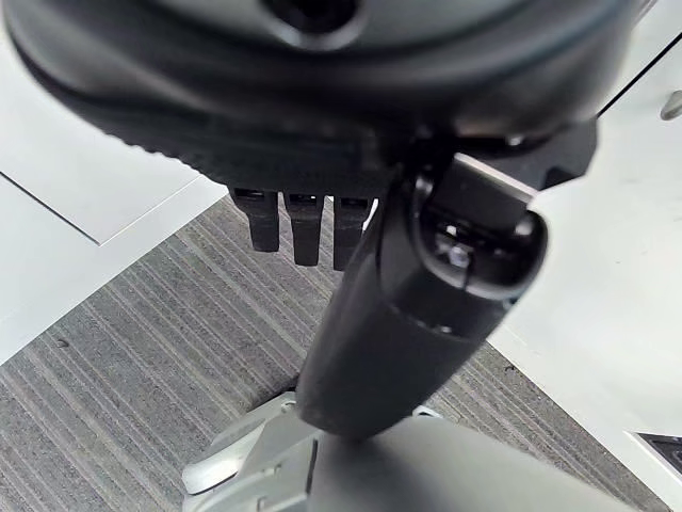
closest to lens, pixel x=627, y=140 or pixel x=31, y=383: Pixel x=627, y=140
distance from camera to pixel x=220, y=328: 62.8 cm
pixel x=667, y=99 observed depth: 22.3 cm
